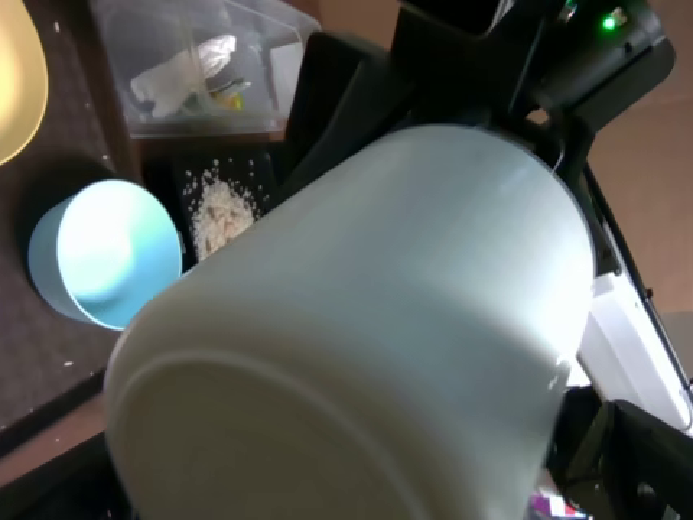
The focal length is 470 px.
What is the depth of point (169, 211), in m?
0.485
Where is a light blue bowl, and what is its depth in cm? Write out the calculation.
Location: (103, 247)
Edges: (50, 302), (159, 202)
Span in the image = sqrt((159 - 50)^2 + (302 - 202)^2) = 148 px
True span ≈ 11.8 cm
Depth = focal length * true span / span in the image = 470 * 11.8 / 148 = 37.5 cm
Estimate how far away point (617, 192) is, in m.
0.846
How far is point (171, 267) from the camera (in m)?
0.427
